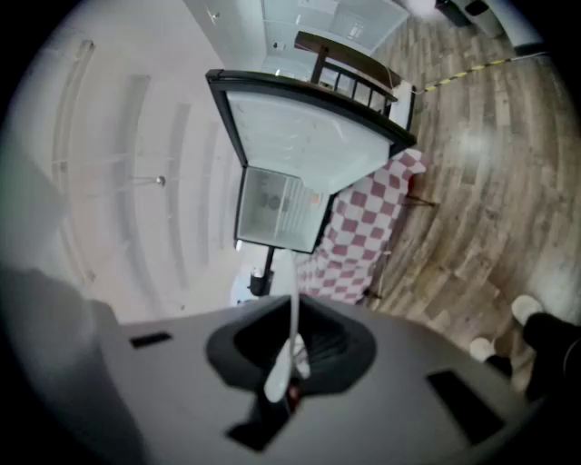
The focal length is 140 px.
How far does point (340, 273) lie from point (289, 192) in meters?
0.570

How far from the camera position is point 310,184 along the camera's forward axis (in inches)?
21.61

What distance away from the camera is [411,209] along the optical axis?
910 millimetres

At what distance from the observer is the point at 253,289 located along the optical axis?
132.2 cm

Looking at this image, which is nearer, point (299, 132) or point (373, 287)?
point (299, 132)

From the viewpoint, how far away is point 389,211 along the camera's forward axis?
60.2 centimetres

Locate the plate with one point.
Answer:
(293, 299)

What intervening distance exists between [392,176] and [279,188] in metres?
0.626

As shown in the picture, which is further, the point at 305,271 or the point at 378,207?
the point at 305,271

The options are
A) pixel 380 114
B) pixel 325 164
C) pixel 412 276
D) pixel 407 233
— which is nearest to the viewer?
pixel 380 114

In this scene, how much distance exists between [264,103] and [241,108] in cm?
6.1

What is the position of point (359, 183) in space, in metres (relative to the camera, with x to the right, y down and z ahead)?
(0.285, -0.195, 0.538)

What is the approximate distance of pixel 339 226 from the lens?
0.610m

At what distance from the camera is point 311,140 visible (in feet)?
1.060

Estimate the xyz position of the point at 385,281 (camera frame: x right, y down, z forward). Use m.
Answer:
(0.816, 0.465, 1.028)

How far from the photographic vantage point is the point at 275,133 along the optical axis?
318 mm

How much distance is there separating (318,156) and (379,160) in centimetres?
18.5

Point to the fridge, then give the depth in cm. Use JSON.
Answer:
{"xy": [275, 209], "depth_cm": 86.1}

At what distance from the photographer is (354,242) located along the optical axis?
25.55 inches
